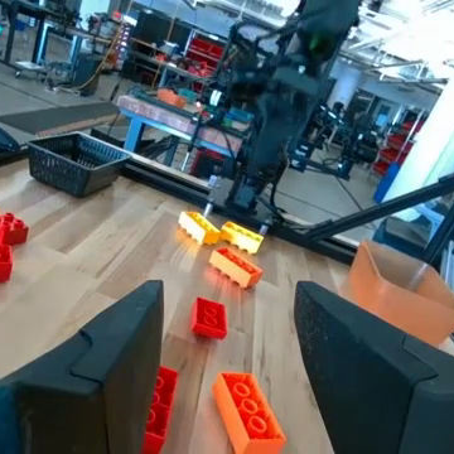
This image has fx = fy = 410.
The small red block at x=4, y=227 is where the orange block at x=256, y=435 has to end up. Which way does it move, left or right?

left

Suppose the small red block at x=4, y=227 doesn't move. Would the orange block at x=256, y=435 have to travel farther from the camera or closer to the camera to reach it?

farther

In the camera image, is the small red block at x=4, y=227 up or down from the orange block at x=256, y=435?

up

